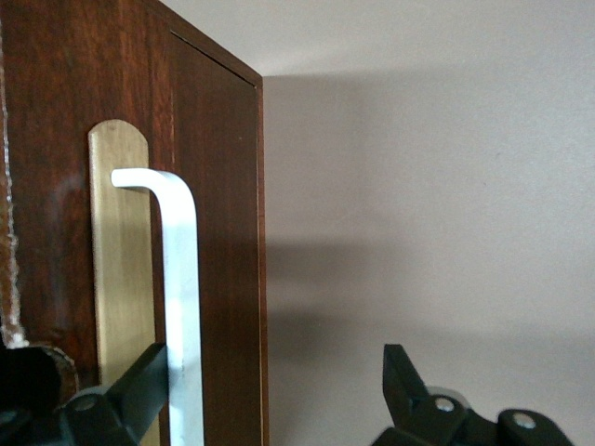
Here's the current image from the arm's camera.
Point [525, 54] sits 22.5 centimetres from the camera.
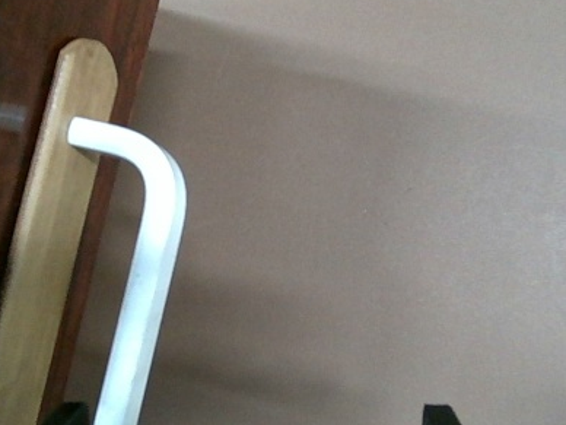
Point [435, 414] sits 14.0 centimetres from the camera.
